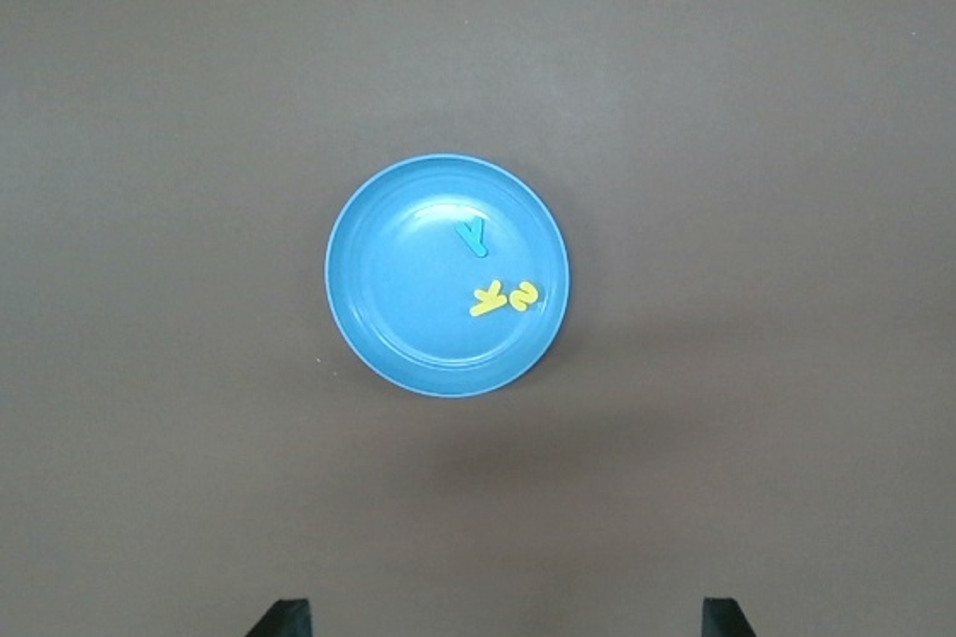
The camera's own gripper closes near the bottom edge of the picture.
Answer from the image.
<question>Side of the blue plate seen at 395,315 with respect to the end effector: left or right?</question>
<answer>Left.</answer>
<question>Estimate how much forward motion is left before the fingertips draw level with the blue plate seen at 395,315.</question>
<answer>0.402 m.</answer>
